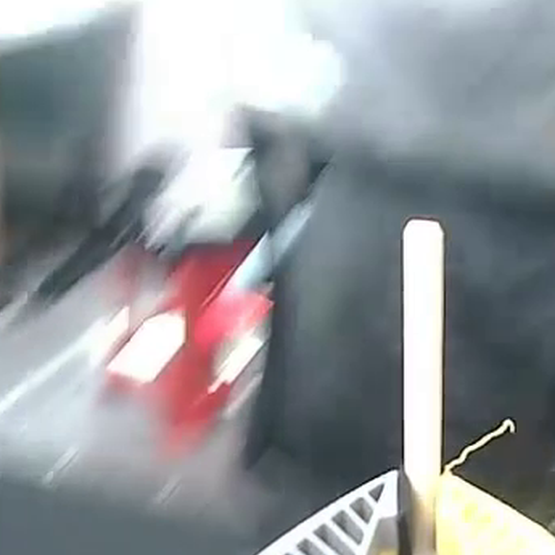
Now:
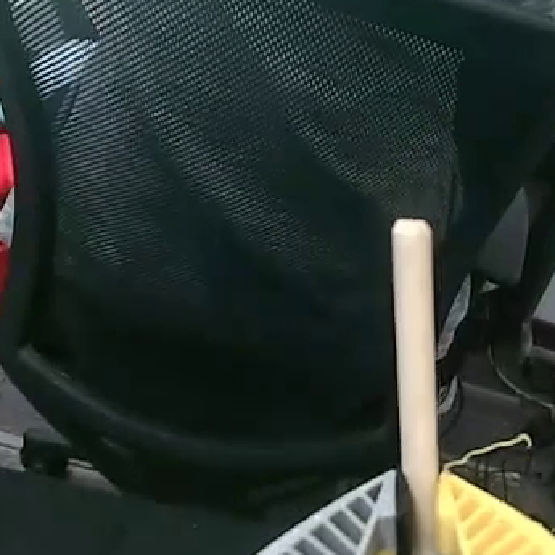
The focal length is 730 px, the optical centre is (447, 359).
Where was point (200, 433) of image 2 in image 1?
out of view
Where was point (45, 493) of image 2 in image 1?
out of view
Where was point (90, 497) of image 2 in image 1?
out of view
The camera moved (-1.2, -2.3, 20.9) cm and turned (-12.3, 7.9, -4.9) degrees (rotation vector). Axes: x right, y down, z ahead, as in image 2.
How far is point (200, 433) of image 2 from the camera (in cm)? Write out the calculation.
In image 1: out of view, so can't triangulate
Depth ≈ 73.4 cm
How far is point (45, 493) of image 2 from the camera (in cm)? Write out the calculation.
In image 1: out of view, so can't triangulate
Depth ≈ 34.8 cm
